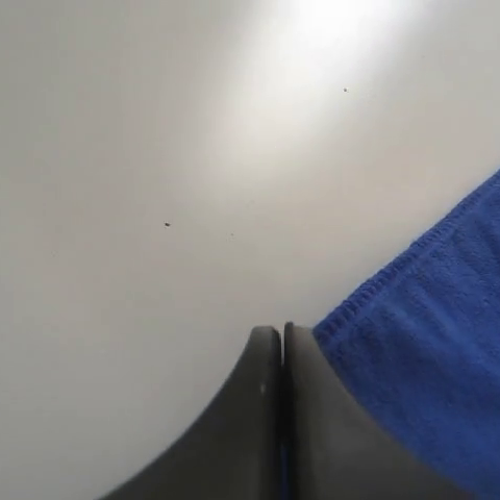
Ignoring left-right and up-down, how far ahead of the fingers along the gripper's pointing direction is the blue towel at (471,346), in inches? 2.8
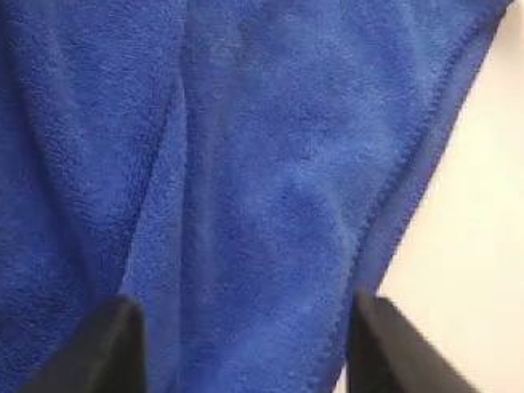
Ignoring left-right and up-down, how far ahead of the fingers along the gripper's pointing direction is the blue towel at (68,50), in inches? 5.0
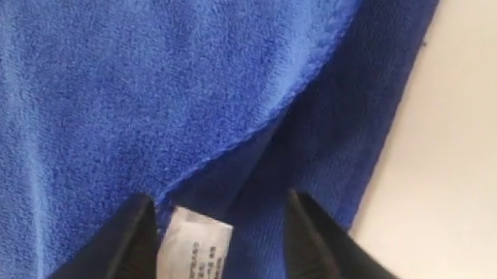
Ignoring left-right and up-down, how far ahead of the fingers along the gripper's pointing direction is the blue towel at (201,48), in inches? 1.6
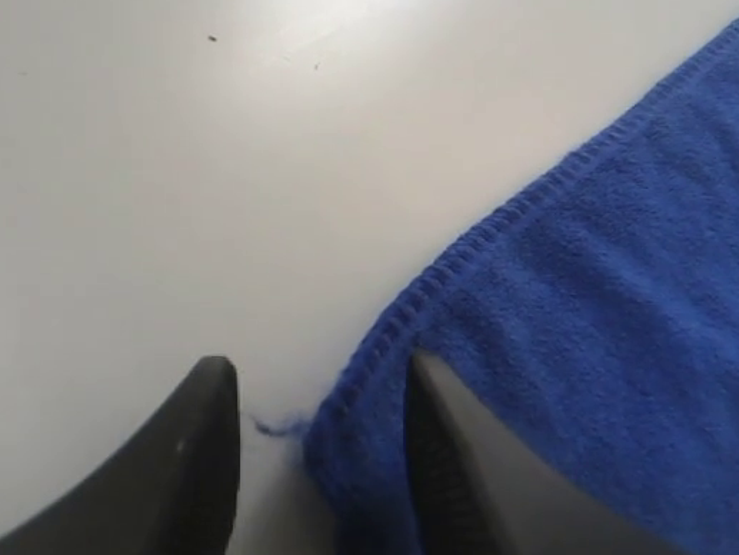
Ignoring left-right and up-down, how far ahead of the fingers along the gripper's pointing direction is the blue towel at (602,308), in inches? 1.7
